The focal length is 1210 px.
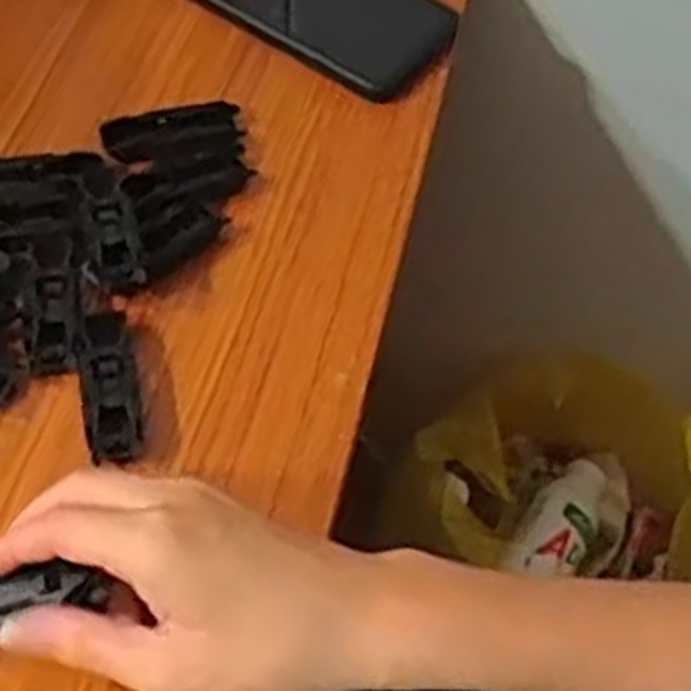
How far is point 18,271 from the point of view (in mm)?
518

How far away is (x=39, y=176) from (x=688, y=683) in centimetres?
33.9

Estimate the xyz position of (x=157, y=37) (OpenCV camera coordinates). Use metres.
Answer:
(-0.101, -0.164, 0.629)

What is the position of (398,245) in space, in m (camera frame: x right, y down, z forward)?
(0.024, -0.046, 0.554)

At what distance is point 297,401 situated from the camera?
0.50 meters

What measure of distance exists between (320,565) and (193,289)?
176 millimetres

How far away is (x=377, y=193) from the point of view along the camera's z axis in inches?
22.35

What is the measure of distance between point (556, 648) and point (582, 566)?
1.781 feet

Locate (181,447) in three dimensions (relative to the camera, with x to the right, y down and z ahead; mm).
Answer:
(-65, 39, 487)

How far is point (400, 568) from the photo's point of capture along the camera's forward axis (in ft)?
1.31

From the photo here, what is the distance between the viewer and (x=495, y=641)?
1.264ft

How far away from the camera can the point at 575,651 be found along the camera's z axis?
0.39 metres

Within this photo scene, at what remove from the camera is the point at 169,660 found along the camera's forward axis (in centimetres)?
38.1

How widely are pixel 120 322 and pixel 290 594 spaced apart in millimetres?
173

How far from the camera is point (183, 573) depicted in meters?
0.38

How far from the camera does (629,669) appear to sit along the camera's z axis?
0.39 metres

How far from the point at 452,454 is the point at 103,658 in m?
0.56
